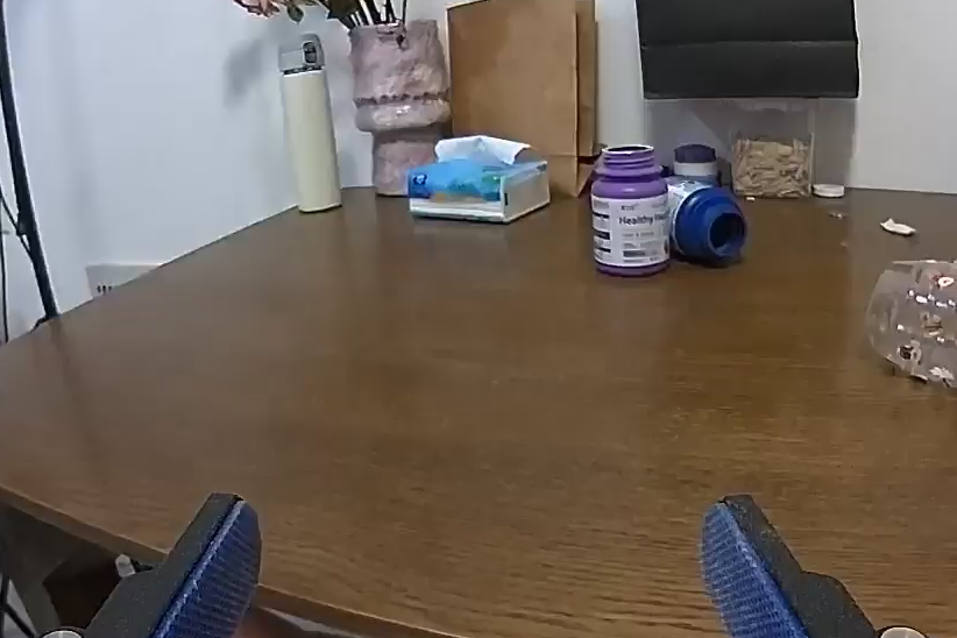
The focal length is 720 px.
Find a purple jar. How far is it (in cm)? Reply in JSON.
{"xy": [630, 219], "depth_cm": 55.2}
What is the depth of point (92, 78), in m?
1.264
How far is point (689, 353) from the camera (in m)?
0.429
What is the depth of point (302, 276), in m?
0.654
